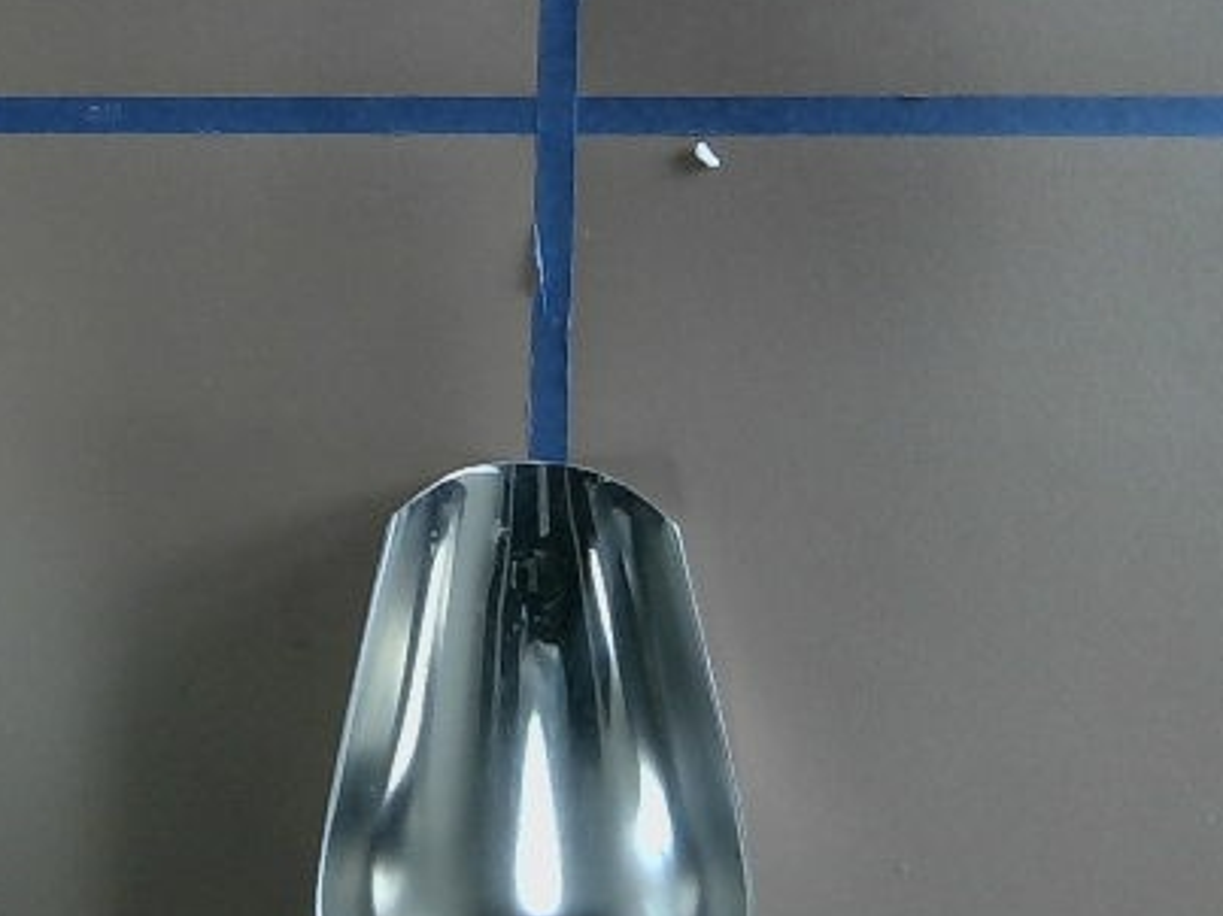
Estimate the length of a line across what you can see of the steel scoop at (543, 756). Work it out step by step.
Actual size ≈ 9.1 cm
Endpoints: (338, 756), (726, 756)
Apparent size = 726 - 338 = 388 px
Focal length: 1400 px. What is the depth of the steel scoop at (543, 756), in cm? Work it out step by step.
Distance from the camera = focal length · actual size / apparent size = 1400 · 9.1 / 388 = 32.8 cm
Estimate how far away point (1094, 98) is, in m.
0.347
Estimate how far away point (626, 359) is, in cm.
35.7
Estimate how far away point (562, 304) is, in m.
0.359
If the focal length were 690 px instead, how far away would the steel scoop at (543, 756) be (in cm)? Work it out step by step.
Distance from the camera = focal length · actual size / apparent size = 690 · 9.1 / 388 = 16.2 cm
